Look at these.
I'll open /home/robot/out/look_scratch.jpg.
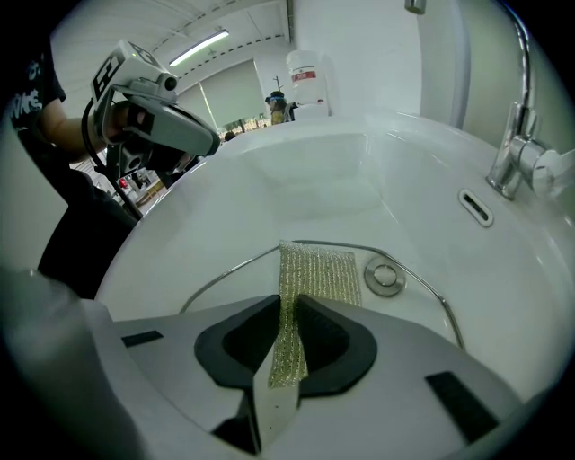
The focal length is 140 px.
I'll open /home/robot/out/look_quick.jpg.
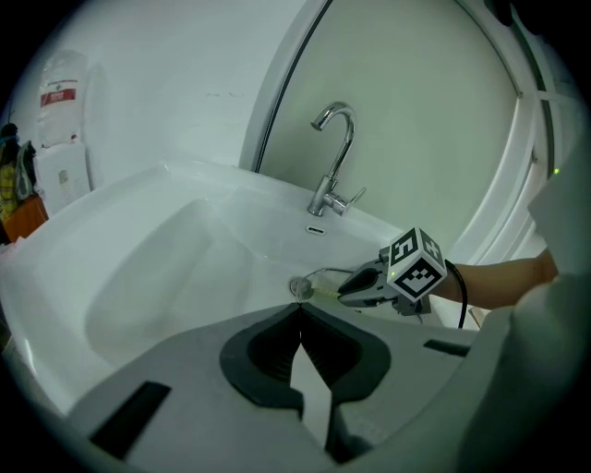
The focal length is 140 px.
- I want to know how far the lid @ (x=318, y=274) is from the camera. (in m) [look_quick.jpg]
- 0.39 meters
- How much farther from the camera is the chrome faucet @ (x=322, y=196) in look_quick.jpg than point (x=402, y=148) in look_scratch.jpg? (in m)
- 0.16 meters
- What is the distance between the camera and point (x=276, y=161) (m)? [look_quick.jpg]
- 0.48 meters
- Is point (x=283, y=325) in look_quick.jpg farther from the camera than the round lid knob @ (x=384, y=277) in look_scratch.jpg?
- no
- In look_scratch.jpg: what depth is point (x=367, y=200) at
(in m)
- 0.27 meters
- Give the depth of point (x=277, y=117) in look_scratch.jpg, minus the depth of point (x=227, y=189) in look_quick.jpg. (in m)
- 1.12 meters
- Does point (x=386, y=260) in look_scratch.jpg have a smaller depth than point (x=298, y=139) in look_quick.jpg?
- yes
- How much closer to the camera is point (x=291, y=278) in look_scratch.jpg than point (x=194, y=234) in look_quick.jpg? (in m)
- 0.13 meters
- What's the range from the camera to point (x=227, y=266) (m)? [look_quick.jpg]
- 0.30 meters
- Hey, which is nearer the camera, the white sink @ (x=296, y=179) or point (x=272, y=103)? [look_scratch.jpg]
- the white sink @ (x=296, y=179)
